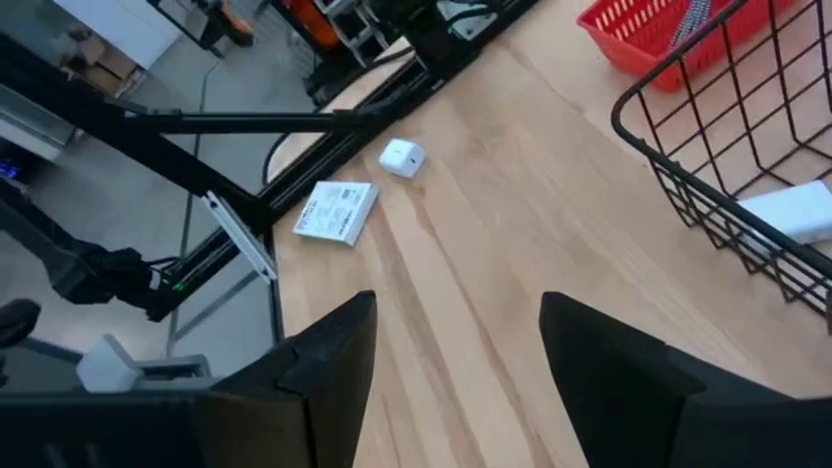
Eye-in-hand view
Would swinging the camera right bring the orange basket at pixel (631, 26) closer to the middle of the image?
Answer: yes
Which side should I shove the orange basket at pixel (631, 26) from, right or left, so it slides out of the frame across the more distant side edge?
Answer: right
